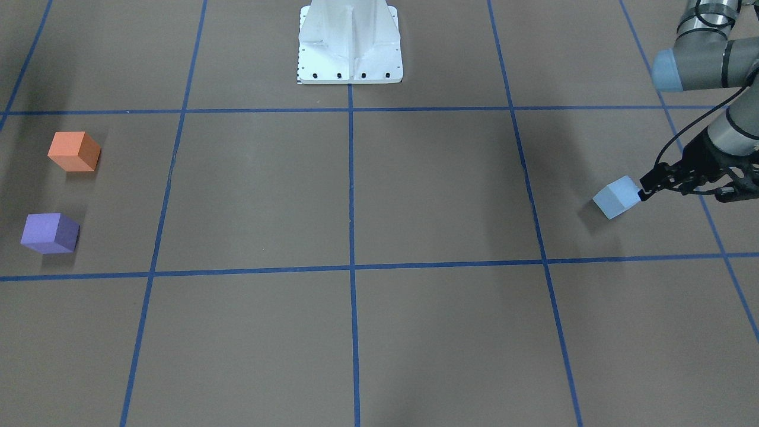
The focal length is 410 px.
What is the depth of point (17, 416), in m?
0.697
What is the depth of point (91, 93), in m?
0.979
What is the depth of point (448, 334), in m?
0.789
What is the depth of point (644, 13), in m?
1.188
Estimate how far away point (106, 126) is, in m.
0.944
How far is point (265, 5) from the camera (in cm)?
112.8
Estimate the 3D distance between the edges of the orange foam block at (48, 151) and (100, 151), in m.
0.088
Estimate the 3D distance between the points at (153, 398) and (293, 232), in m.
0.386
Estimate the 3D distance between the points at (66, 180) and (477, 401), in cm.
95.8
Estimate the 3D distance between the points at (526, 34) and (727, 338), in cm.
86.0
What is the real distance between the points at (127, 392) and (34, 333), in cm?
21.4
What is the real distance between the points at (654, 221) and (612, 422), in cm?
44.7
